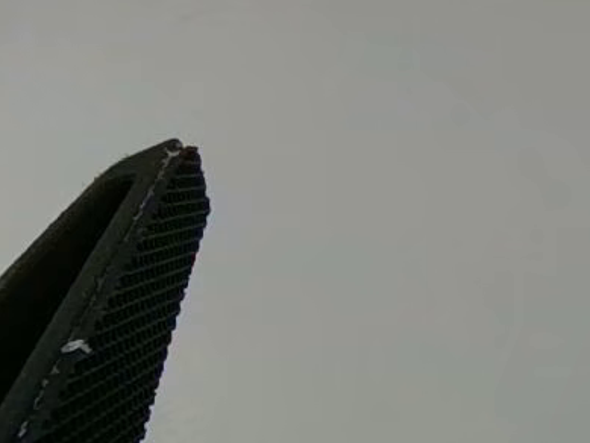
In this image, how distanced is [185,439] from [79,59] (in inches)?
8.84

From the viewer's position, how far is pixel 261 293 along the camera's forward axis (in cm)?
31.6

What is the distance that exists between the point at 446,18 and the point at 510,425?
0.228 metres

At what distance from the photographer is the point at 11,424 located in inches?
3.39

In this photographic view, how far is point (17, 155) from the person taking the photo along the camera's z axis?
398mm

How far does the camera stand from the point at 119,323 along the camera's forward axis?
101mm

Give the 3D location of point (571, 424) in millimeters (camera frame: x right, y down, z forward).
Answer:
(73, 54, 255)

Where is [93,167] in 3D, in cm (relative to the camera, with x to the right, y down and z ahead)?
(-7.1, -2.0, 38.5)

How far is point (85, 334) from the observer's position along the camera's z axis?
95mm

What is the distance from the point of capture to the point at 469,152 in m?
0.356

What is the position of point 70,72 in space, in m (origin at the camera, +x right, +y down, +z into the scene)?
(-0.091, -0.063, 0.443)

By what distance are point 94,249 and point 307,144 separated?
26.9 cm

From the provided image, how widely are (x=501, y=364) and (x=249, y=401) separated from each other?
0.232 ft

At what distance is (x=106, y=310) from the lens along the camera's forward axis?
0.324 feet

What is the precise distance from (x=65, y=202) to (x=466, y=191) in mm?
141

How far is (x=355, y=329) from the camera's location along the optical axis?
0.975 feet

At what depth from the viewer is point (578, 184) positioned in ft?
1.090

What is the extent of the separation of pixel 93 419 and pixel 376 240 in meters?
0.237
